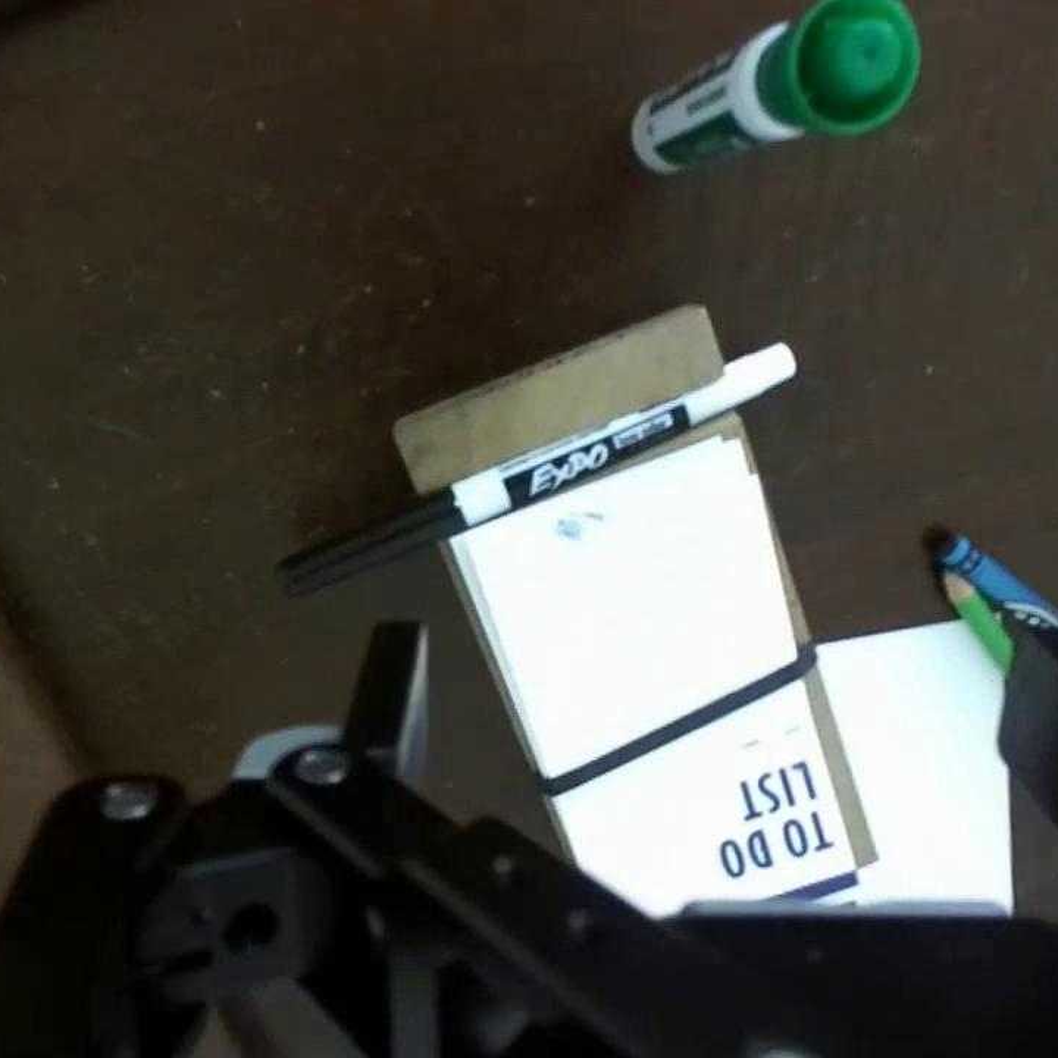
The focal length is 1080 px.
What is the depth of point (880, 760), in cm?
30.9
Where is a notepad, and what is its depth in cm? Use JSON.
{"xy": [641, 604], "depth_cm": 27.0}
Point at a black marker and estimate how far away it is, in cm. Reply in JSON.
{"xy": [573, 468], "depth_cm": 26.0}
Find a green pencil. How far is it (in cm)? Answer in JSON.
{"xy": [979, 616], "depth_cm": 29.5}
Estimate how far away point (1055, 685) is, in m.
0.14
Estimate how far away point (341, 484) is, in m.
0.28
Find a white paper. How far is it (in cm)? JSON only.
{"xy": [919, 763], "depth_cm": 31.0}
